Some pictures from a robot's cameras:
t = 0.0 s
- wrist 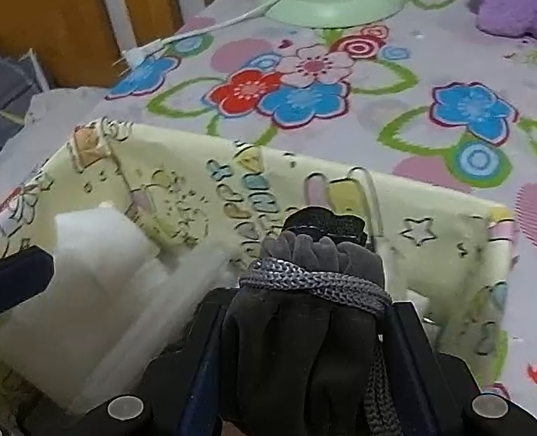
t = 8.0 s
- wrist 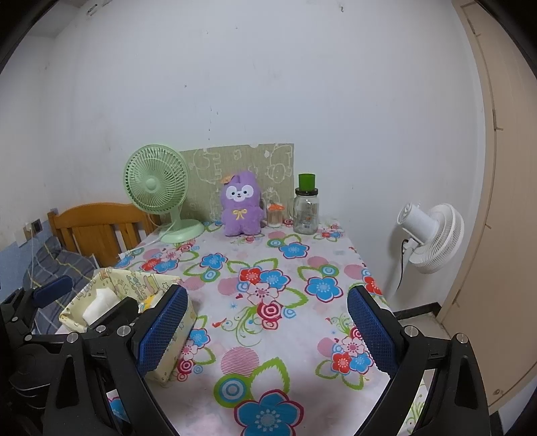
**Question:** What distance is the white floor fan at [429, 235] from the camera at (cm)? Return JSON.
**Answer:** {"answer_cm": 58.4}

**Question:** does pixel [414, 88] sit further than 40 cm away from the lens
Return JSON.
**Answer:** {"answer": true}

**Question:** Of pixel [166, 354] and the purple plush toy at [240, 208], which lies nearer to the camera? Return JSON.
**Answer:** {"answer": "pixel [166, 354]"}

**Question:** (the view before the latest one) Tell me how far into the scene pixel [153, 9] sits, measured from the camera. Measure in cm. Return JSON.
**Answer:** {"answer_cm": 71.7}

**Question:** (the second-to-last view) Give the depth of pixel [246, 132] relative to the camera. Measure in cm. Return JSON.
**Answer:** {"answer_cm": 36.1}

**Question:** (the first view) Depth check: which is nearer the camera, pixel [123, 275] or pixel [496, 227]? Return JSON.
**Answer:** {"answer": "pixel [496, 227]"}

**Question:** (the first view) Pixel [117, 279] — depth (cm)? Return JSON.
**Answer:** {"answer_cm": 20.7}

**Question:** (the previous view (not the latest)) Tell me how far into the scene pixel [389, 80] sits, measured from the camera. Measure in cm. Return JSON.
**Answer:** {"answer_cm": 38.9}

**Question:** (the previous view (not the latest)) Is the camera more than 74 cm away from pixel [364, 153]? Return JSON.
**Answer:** {"answer": false}

